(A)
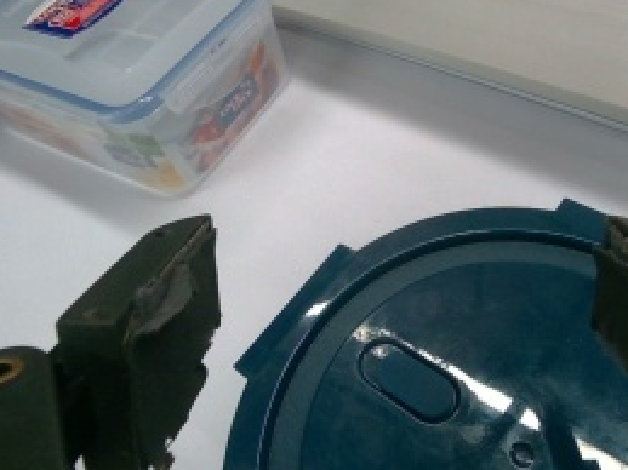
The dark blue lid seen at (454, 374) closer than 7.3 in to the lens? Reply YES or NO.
YES.
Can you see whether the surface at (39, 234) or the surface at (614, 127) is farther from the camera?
The surface at (39, 234).
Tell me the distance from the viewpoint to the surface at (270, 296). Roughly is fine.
Approx. 10 in.
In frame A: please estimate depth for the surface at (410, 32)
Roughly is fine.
Approx. 12 in.
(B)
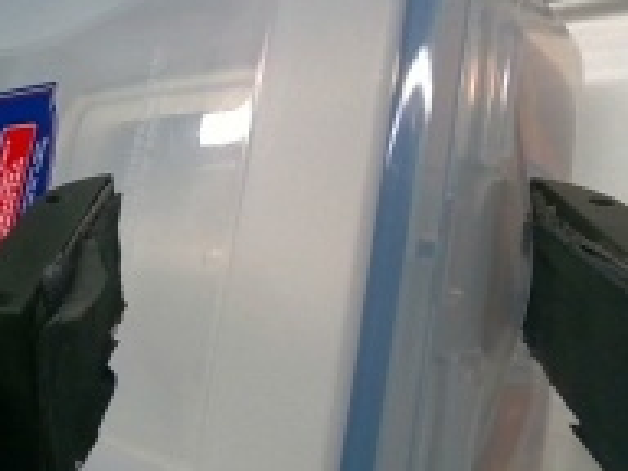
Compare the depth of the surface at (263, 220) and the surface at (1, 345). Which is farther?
The surface at (263, 220).
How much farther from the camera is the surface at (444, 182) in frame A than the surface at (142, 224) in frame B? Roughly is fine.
6 in.
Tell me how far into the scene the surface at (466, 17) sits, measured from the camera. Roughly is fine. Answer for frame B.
Approx. 3 in.
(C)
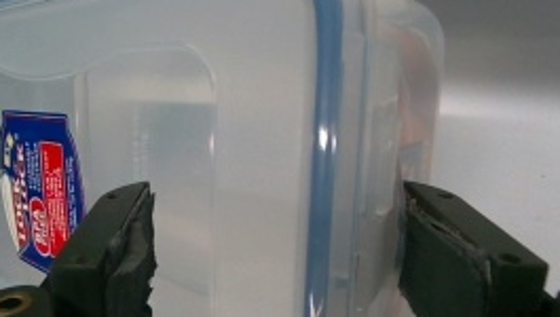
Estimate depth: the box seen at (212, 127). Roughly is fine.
Approx. 4 in.
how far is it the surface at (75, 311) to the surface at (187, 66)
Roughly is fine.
Approx. 2 in.
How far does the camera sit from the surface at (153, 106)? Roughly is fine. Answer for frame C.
Approx. 4 in.
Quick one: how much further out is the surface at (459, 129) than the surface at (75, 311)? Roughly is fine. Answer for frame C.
Approx. 4 in.
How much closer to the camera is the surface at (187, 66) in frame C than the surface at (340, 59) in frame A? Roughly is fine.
9 in.
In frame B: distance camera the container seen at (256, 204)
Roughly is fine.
Approx. 4 in.
